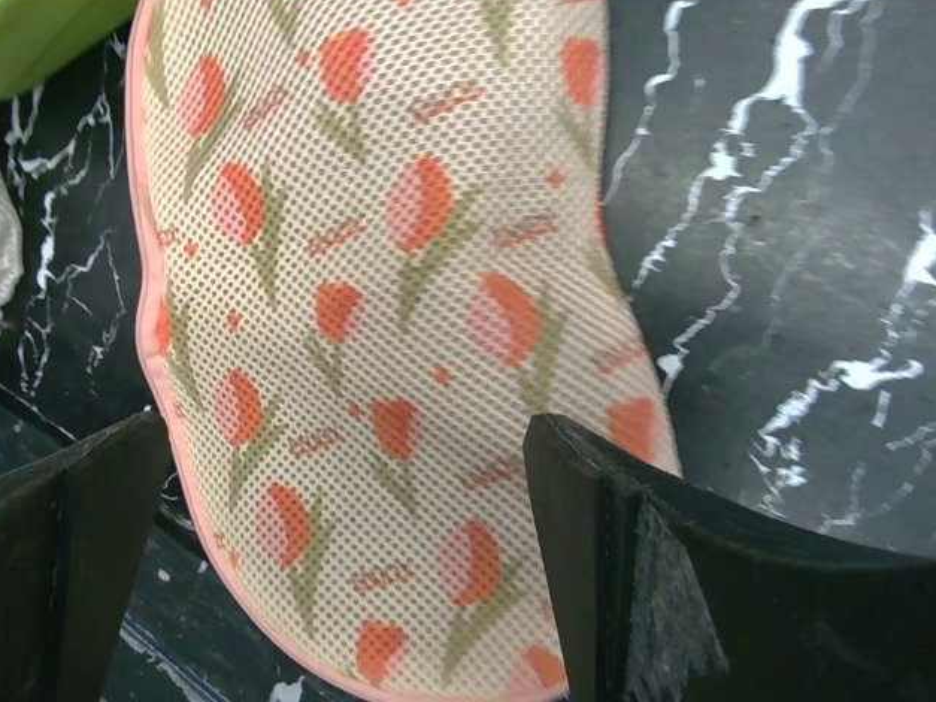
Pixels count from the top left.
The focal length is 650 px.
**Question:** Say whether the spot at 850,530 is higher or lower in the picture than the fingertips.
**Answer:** Lower

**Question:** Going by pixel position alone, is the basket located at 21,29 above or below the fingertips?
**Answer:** Above

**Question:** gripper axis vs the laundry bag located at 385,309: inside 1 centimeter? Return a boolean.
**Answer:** False

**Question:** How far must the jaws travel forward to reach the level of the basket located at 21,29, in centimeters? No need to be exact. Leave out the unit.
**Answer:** 19

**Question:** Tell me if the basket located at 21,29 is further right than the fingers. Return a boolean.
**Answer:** False

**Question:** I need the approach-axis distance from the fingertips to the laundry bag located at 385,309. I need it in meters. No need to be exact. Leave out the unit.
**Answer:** 0.06

